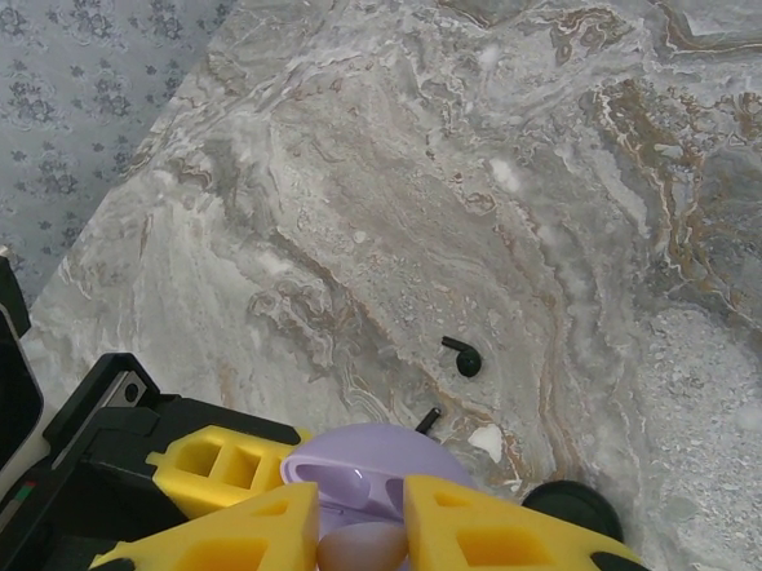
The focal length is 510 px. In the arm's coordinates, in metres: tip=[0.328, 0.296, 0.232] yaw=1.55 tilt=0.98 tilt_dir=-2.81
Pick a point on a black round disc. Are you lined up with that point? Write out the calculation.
Black round disc: pixel (574, 504)
Going straight down, the gripper lands at: (400, 507)
Gap right in the image ≈ 0.017 m
Gap up in the image ≈ 0.010 m
Image right, in the arm's axes = (cos(yaw), sin(yaw)) = (cos(1.55), sin(1.55)) = (0.021, 1.000)
Image up, in the arm's axes = (-sin(yaw), cos(yaw)) = (-1.000, 0.021)
Move = gap right * image right + gap up * image up = 0.017 * (0.021, 1.000) + 0.010 * (-1.000, 0.021) = (-0.010, 0.017) m
Goal = tip + move = (0.328, 0.296) + (-0.010, 0.017) = (0.318, 0.313) m
Distance to move = sqrt((-0.010)^2 + 0.017^2) = 0.01972 m
Lined up (within 0.02 m)? 0.01972 < 0.02, so yes
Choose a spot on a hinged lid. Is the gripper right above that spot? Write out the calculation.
Hinged lid: pixel (367, 465)
Going straight down, the gripper lands at: (400, 507)
Gap right in the image ≈ -0.007 m
Gap up in the image ≈ 0.009 m
Image right, in the arm's axes = (cos(yaw), sin(yaw)) = (cos(1.55), sin(1.55)) = (0.021, 1.000)
Image up, in the arm's axes = (-sin(yaw), cos(yaw)) = (-1.000, 0.021)
Move = gap right * image right + gap up * image up = -0.007 * (0.021, 1.000) + 0.009 * (-1.000, 0.021) = (-0.009, -0.007) m
Goal = tip + move = (0.328, 0.296) + (-0.009, -0.007) = (0.319, 0.289) m
Distance to move = sqrt((-0.009)^2 + (-0.007)^2) = 0.011 m
Lined up (within 0.02 m)? 0.011 < 0.02, so yes
